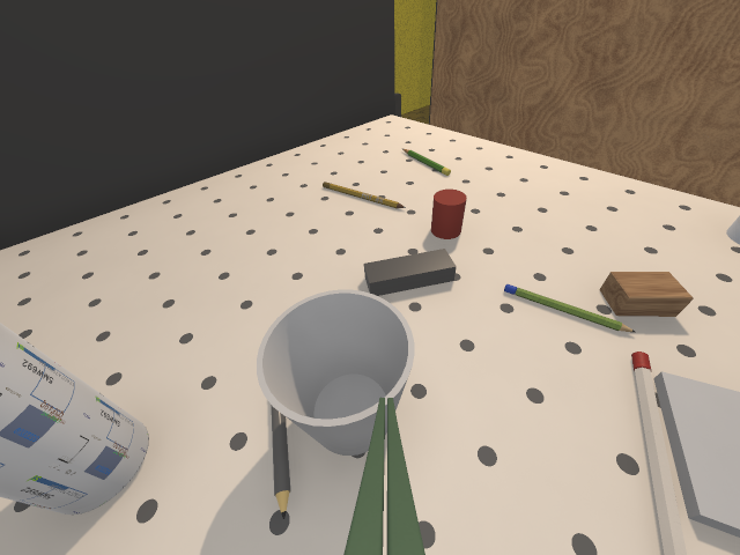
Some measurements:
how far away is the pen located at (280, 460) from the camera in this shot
Looks like 7.1 inches.
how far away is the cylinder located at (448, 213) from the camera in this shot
Looks like 12.5 inches.
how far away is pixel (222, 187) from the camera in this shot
Looks like 18.5 inches.
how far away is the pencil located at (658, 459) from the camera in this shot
Looks like 6.7 inches.
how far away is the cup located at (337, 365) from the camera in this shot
Looks like 8.5 inches.
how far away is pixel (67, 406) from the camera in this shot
Looks like 5.8 inches.
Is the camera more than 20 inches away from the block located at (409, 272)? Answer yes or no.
no
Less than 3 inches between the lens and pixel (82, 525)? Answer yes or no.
no
